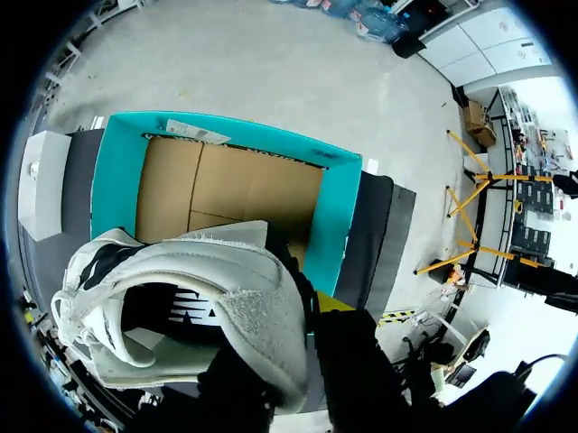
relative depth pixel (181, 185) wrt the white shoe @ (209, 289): 10 in
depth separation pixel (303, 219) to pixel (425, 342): 48 in
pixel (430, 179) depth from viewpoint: 56 in
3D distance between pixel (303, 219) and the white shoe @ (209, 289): 13 in
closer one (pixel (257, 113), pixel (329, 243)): pixel (329, 243)
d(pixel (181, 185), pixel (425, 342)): 106 in
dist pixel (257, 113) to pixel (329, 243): 42 in
